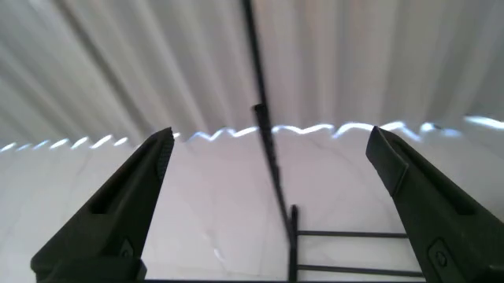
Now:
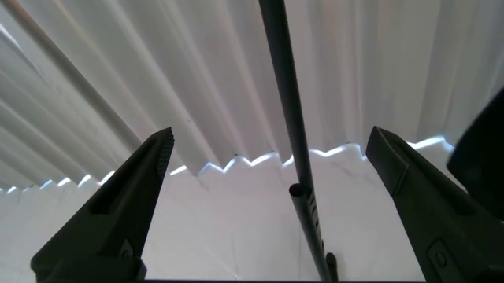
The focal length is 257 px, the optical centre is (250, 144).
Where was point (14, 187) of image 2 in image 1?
[12, 144]
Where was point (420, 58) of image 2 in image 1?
[382, 49]
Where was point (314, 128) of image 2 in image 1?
[293, 106]
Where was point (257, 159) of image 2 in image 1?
[242, 132]
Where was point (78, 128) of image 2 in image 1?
[80, 90]
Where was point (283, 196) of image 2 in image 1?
[261, 165]
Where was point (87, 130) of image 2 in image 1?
[89, 92]
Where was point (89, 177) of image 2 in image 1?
[84, 140]
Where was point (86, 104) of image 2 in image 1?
[91, 67]
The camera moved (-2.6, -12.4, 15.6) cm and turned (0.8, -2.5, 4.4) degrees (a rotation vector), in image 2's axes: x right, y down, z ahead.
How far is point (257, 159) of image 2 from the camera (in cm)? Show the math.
Same point in image 1: (242, 132)
Lens distortion: small
Corrected for the turn = (242, 132) rotated by (-0.8, 2.5, -4.4) degrees = (252, 136)
Disparity in y = 136 - 159 = -23 px
Pixels from centre = 136 - 144 = -8 px
Depth = (focal length · move down - pixels from centre · move ahead) / disparity = (257 · (-12.4) - (-8) · 15.6) / (-23) = (-3186.8 - (-124.8)) / (-23) = -3062 / (-23) = 133.1 cm
